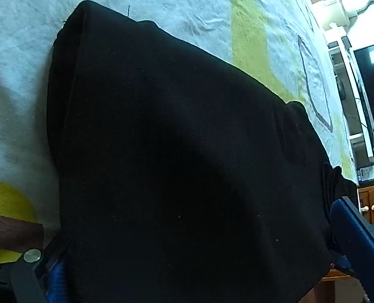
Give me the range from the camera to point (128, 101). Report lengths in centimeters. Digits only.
9.0
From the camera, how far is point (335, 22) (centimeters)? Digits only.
198.3
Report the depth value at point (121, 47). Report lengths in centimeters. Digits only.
9.0
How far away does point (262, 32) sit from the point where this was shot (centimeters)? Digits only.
30.9
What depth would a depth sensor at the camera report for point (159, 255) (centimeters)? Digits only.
9.1
